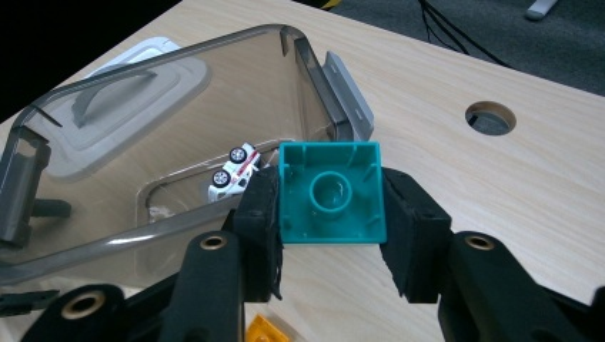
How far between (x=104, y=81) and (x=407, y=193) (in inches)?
10.62

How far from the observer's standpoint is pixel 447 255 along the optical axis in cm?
7.1

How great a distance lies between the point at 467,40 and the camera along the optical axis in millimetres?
1323

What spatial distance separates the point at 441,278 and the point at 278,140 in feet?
0.975

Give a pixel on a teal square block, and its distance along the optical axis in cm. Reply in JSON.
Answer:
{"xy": [330, 193], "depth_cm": 9.7}

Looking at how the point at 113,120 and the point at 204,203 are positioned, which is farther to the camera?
the point at 204,203

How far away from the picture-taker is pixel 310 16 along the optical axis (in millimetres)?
482

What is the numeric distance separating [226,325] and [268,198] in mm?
37

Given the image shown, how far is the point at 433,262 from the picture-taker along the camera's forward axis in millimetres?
73

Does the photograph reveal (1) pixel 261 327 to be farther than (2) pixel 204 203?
No

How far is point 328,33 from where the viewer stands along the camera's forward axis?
17.82 inches

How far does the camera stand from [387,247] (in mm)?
87

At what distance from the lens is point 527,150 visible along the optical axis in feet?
1.006

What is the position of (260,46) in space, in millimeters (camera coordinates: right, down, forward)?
(-36, -107, 267)

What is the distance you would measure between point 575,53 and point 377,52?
50.35 inches

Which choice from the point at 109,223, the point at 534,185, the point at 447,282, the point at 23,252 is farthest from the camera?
the point at 109,223

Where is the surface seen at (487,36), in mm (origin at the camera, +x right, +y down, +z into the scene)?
(795, -577, 1320)

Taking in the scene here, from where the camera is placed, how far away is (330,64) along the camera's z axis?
25.4 cm
